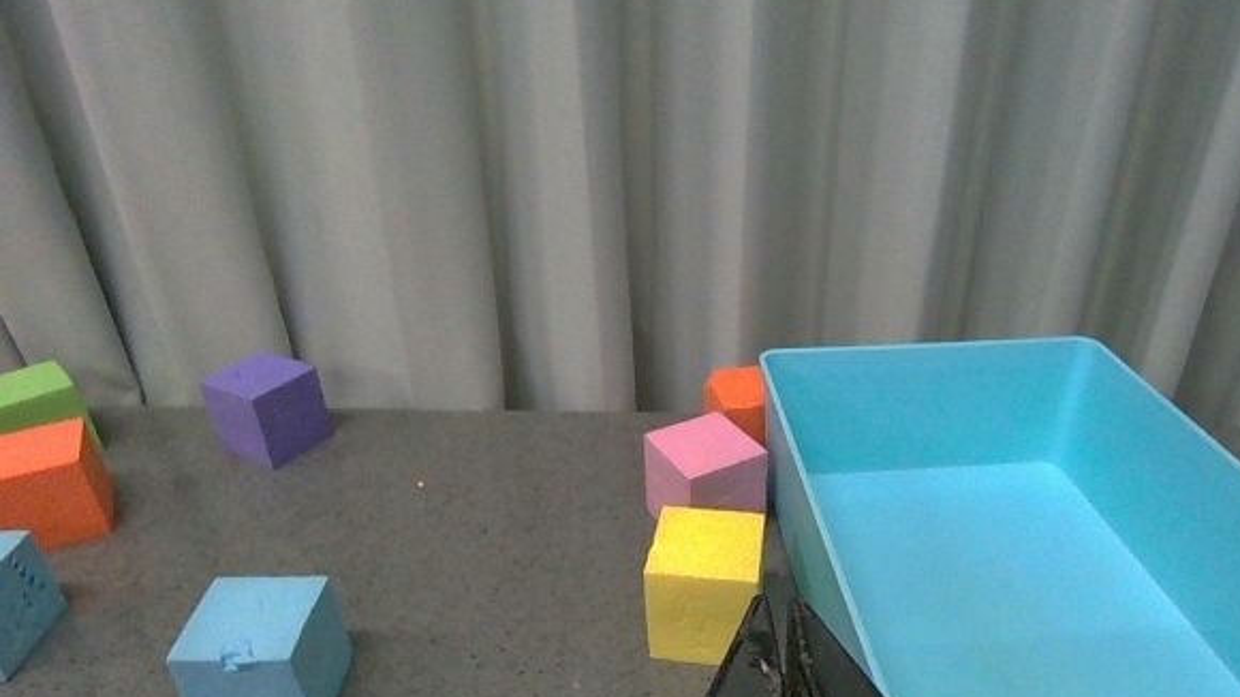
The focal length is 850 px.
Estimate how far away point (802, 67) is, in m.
0.629
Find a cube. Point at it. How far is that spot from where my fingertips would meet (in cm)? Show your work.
Where the fingertips would meet: at (752, 618), depth ≈ 10.0 cm
Cube: at (259, 661), depth ≈ 39.3 cm
Ahead = object depth - fingertip depth = 39.3 - 10.0 = 29.3 cm
Right of the fingertips ≈ -20.6 cm
Down from the fingertips ≈ 8.7 cm
Total distance = √(ahead² + right² + down²) = √(29.3² + (-20.6)² + 8.7²) = 36.9 cm
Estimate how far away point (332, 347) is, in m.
0.716
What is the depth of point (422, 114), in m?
0.596
